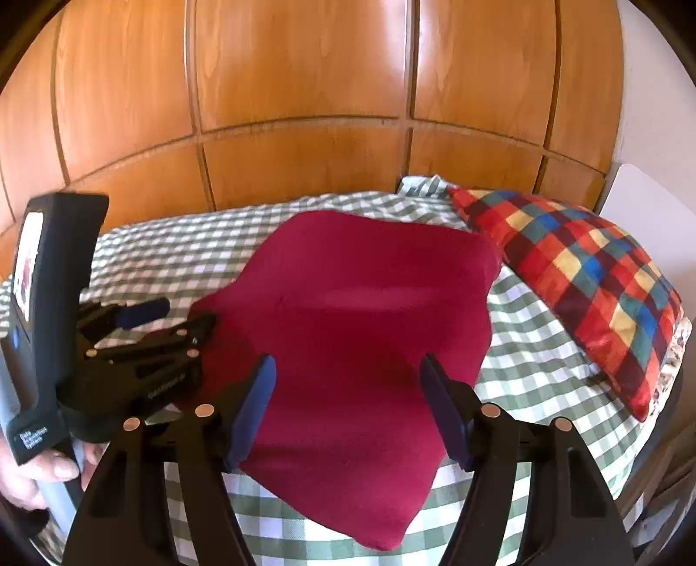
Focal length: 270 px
Can you see whether the point at (386, 457) or the point at (576, 249) is farther from the camera?
=> point at (576, 249)
What's the z-distance of the point at (299, 225) from the camera? Use cm.
=> 24.8
Estimate the true distance between the point at (576, 249) and the point at (165, 279). Use cm.
=> 54.1
Between the point at (162, 441) and the point at (319, 371), what's closest to the camera?
=> point at (162, 441)
Measure the straight-line distance from the point at (408, 472) to the point at (386, 457). Use cm.
=> 1.4
whats closer to the camera the point at (165, 279) or the point at (408, 472)
=> point at (408, 472)
How far would I have to move to get from the point at (319, 371) to the point at (299, 225) in a straight line? Use cm.
=> 15.3
